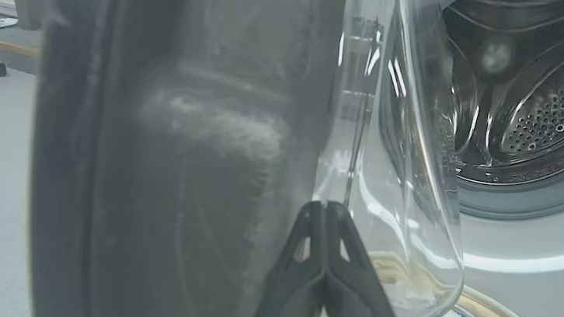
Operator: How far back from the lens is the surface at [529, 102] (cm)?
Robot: Looks like 43.9 cm.
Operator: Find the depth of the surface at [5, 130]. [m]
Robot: Approximately 1.271 m.
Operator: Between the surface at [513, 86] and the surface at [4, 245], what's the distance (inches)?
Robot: Around 37.8 in, point to point.
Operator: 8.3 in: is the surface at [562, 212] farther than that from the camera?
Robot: Yep
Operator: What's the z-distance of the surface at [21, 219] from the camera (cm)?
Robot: Somewhere near 90.3 cm.
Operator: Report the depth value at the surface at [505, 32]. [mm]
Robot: Maybe 419 mm.
